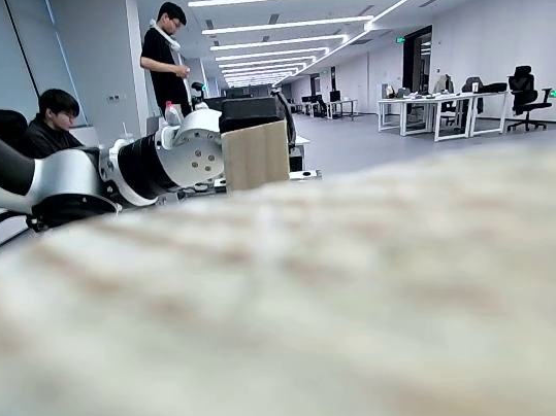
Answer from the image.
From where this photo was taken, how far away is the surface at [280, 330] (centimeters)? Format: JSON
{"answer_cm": 5.7}

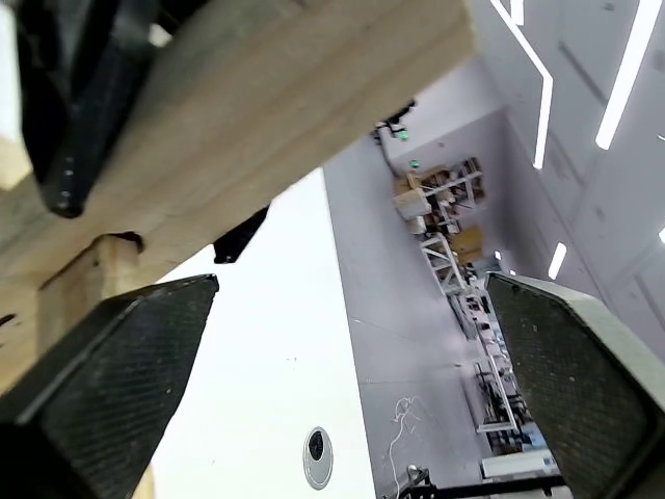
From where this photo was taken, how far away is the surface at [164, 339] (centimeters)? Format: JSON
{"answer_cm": 7.1}

